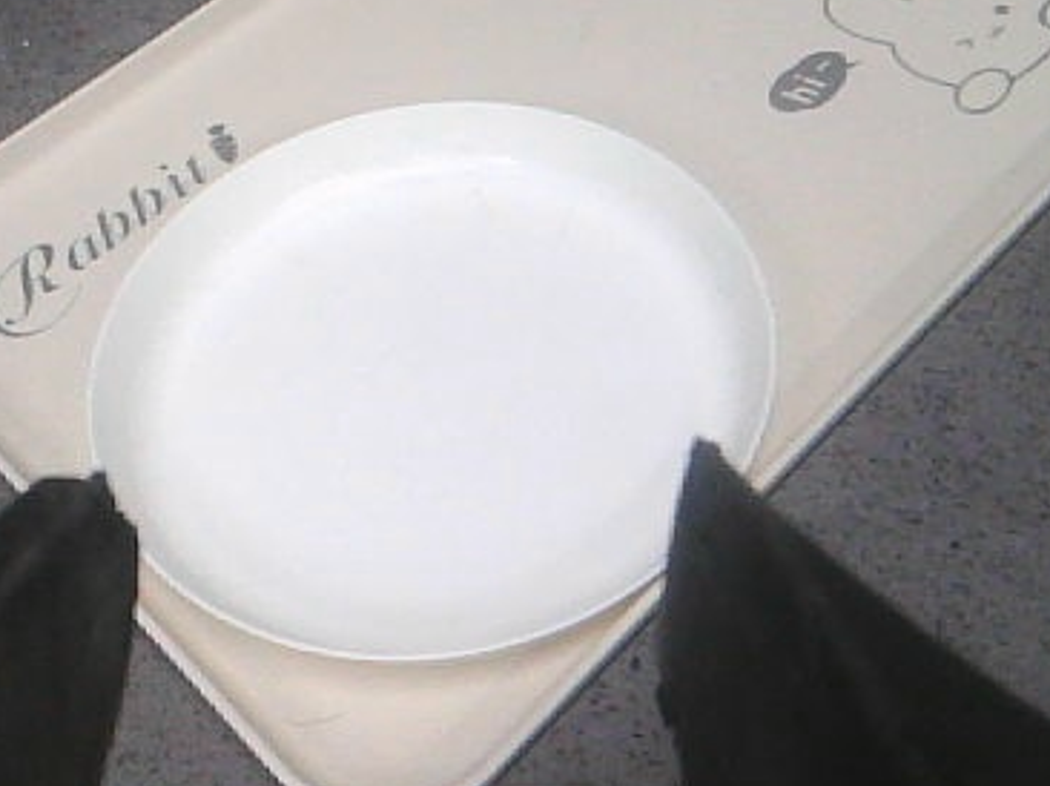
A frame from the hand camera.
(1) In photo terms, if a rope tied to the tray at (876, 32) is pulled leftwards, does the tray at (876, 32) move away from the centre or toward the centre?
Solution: Toward the centre
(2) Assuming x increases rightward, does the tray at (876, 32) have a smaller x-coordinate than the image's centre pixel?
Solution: No
